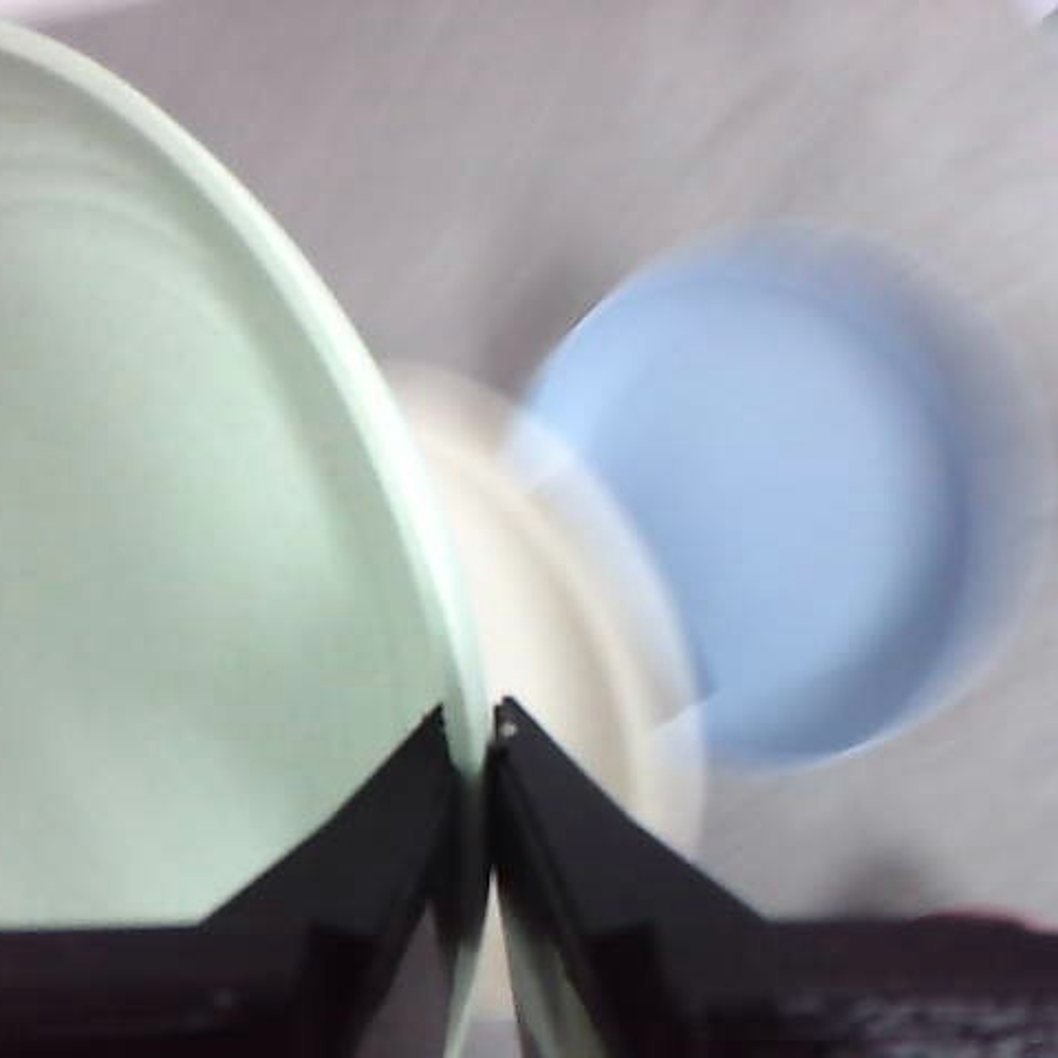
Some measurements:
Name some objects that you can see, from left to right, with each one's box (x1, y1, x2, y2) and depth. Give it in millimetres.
1. beige plate: [386, 364, 703, 1023], 282 mm
2. blue bowl: [527, 231, 1043, 765], 376 mm

